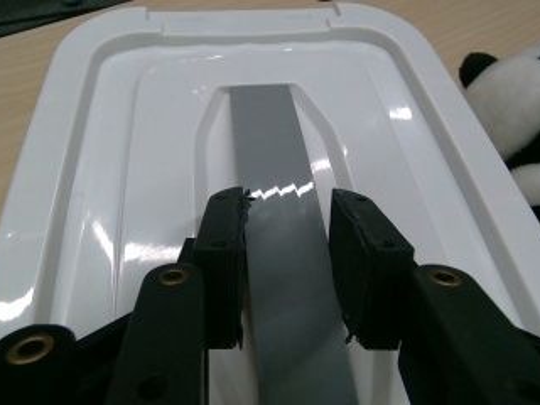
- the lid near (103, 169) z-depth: 16.7cm.
